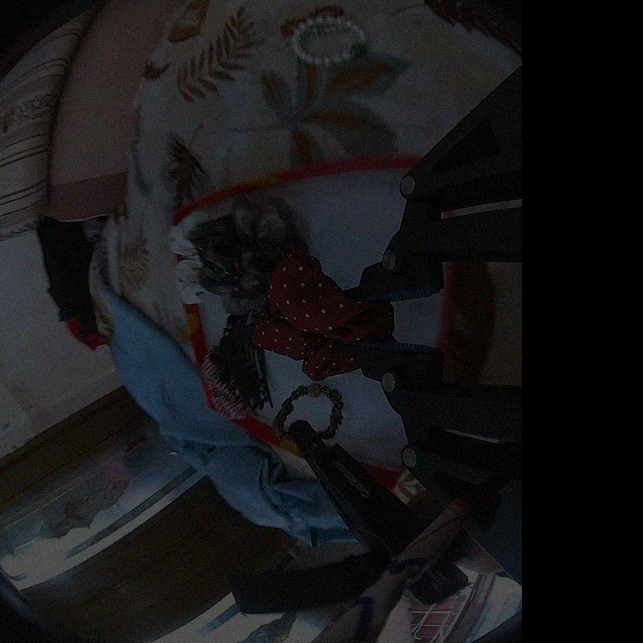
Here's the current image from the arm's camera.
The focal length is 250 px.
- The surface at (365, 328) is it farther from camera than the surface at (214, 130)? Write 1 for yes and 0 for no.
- 0
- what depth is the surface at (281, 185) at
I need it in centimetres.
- I'd estimate 17 cm.
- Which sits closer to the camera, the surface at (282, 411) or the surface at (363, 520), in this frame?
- The surface at (363, 520) is closest.
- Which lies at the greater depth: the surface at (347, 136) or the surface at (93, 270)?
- That would be the surface at (93, 270).
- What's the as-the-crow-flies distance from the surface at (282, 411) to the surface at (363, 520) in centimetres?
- 13 cm
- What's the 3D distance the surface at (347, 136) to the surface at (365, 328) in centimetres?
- Close to 14 cm.
